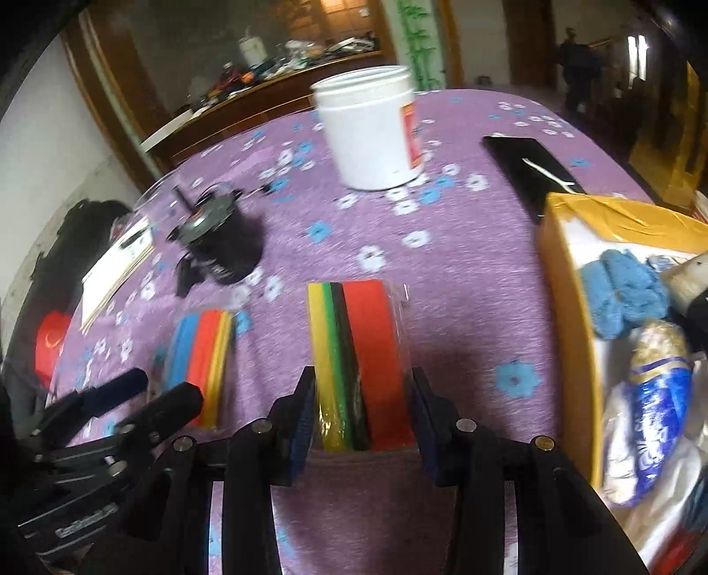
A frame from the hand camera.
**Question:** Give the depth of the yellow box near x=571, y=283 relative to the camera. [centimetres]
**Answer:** Looks like 9.9 cm.

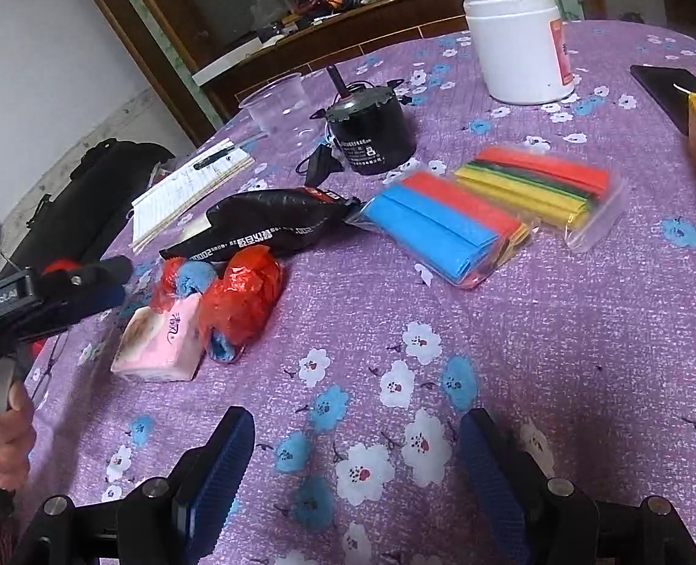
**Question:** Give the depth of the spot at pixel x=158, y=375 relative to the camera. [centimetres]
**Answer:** Looks like 20.6 cm.

